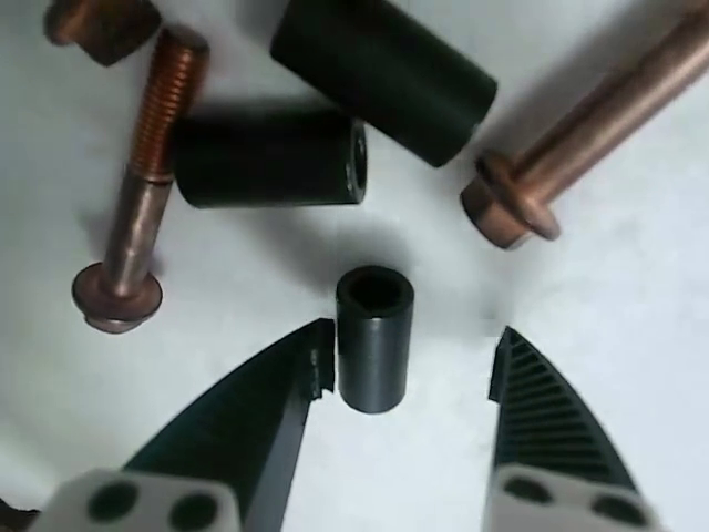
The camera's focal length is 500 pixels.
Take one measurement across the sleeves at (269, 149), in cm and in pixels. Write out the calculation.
Real size: about 2.0 cm
Endpoints: (269, 107), (271, 207)
Size in the image = sqrt((271 - 269)^2 + (207 - 107)^2) = 100 px
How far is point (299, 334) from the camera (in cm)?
12.1
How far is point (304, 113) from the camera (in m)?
0.10
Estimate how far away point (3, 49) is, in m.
0.10
